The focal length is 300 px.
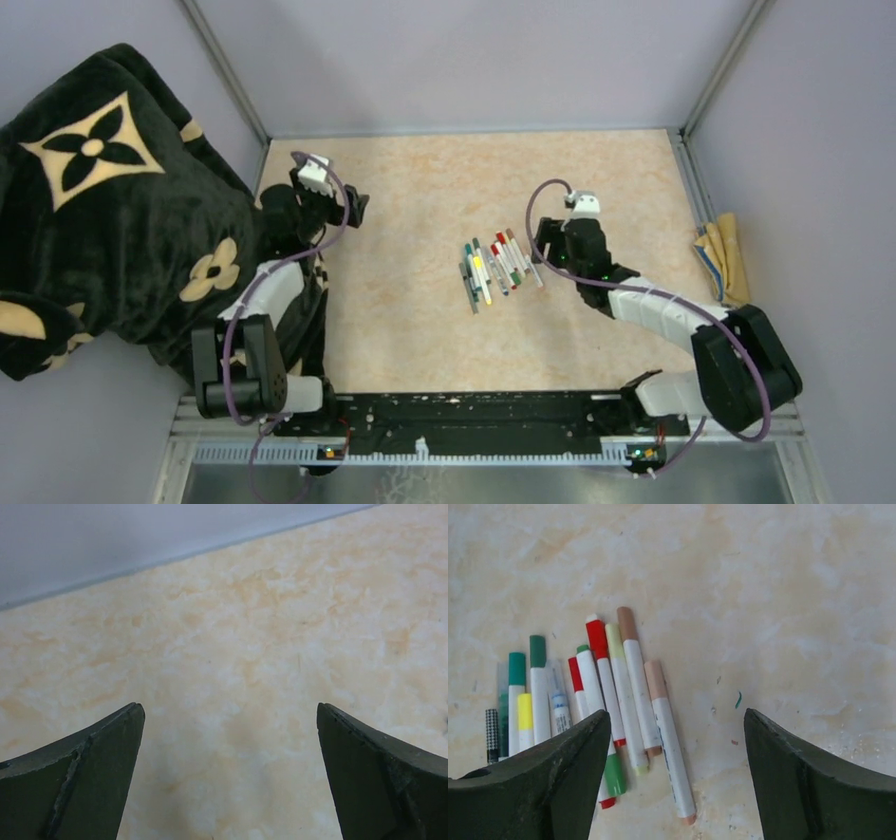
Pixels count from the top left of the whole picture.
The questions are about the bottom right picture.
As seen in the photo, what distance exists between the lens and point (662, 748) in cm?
23.0

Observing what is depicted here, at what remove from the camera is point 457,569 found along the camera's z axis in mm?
319

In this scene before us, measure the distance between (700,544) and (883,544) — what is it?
0.140 m

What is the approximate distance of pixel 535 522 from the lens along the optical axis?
305mm

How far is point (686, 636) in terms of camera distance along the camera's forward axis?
0.244m

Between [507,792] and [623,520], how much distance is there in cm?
27.3

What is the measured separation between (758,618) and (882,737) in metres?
0.120

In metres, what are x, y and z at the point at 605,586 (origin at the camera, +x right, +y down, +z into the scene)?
(-0.058, -0.076, 0.271)

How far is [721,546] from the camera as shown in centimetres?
25.0

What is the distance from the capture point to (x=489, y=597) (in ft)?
0.991

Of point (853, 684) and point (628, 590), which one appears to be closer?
point (853, 684)

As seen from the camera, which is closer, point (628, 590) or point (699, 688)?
point (699, 688)

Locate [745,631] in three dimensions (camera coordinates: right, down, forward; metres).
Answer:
(0.057, -0.031, 0.232)

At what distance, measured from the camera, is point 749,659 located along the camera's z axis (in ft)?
0.748

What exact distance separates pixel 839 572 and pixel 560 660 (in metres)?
0.238

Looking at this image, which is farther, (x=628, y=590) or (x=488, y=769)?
(x=628, y=590)

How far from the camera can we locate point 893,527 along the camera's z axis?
0.218 meters

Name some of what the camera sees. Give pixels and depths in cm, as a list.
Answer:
- worktop [844,609]: 21.7 cm
- pens [626,688]: 24.8 cm
